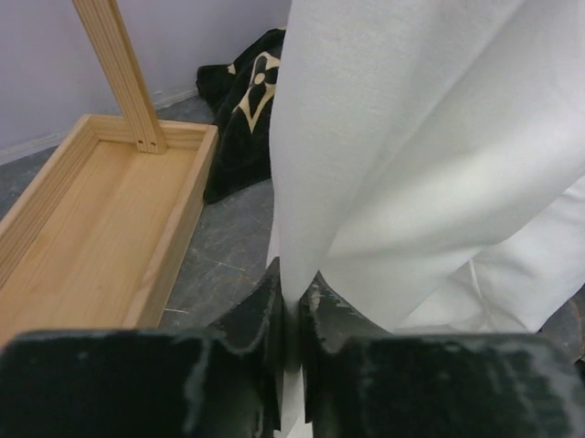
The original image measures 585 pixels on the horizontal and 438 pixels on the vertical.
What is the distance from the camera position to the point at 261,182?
1.866ft

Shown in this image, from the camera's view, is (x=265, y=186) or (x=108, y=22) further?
(x=265, y=186)

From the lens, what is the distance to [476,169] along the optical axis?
17.9 cm

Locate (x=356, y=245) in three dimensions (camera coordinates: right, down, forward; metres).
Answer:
(0.029, 0.014, 0.180)

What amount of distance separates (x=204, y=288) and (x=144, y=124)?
0.907 ft

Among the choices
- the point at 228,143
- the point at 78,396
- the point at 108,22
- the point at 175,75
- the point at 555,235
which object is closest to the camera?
the point at 78,396

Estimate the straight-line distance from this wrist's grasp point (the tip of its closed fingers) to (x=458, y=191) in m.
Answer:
0.094

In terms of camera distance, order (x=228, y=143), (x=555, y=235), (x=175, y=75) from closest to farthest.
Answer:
(x=555, y=235) → (x=228, y=143) → (x=175, y=75)

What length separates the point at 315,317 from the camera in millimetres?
85

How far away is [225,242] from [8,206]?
35.5 cm

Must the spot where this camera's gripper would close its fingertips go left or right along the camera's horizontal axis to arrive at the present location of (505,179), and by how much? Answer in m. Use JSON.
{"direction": "right", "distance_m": 0.106}

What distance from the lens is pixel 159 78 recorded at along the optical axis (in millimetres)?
648

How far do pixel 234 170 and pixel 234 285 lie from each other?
0.611ft

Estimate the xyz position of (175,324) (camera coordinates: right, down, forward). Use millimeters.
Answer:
(-150, 131, 437)

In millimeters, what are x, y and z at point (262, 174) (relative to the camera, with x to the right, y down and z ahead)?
(-56, -70, 568)

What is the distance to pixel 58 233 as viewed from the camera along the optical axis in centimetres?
51.2

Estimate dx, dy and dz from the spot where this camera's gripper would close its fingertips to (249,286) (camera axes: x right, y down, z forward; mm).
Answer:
(-62, 70, 316)

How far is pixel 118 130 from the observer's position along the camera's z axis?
0.596 metres

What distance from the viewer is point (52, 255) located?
48.9cm

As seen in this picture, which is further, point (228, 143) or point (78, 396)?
point (228, 143)

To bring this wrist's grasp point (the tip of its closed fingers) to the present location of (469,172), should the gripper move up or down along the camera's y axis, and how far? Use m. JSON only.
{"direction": "up", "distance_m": 0.042}

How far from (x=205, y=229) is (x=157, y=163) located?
0.528ft

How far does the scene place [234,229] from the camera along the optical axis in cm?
51.7

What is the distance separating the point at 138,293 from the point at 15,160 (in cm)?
40.9

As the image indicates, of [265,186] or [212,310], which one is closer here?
[212,310]

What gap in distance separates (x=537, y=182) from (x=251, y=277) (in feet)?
1.181

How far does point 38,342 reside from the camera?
0.113ft
